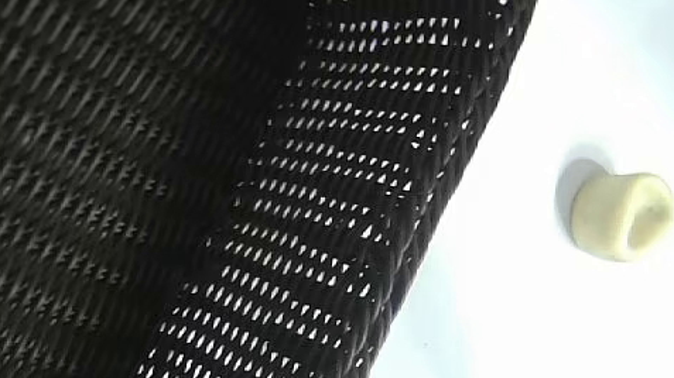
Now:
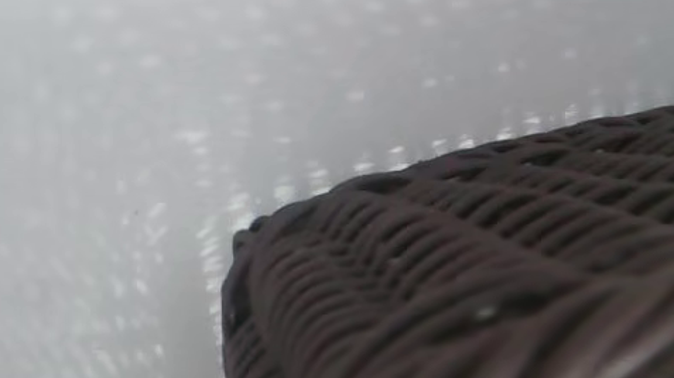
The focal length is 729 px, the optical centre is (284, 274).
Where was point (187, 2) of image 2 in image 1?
out of view
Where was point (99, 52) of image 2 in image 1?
out of view
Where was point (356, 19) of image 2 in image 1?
out of view
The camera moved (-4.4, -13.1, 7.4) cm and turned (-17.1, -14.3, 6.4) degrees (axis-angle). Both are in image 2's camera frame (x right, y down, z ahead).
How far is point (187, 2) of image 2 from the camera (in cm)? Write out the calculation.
Same point in image 1: out of view, so can't triangulate
Depth ≈ 14.7 cm
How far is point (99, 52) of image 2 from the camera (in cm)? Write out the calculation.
Same point in image 1: out of view, so can't triangulate
Depth ≈ 14.5 cm
